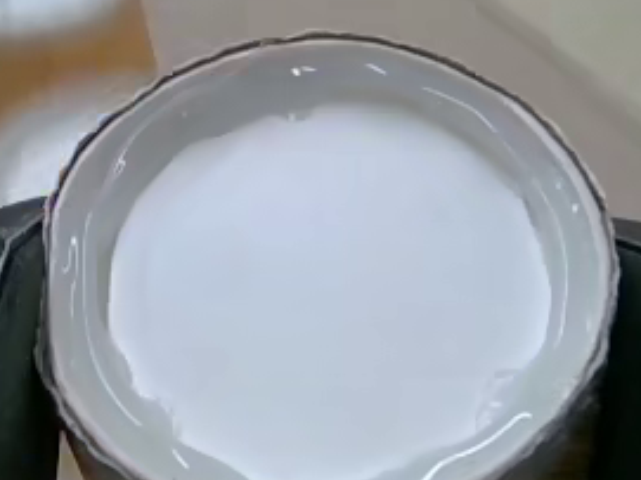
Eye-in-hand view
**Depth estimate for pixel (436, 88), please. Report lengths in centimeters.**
Approximately 9.3 cm.

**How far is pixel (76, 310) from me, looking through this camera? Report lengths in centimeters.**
Approximately 8.1 cm.

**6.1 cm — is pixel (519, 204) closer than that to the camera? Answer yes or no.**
No.

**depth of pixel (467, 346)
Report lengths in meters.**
Approximately 0.080 m.

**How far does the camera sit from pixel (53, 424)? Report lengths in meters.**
Approximately 0.085 m.

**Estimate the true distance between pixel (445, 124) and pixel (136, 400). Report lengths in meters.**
Approximately 0.040 m.

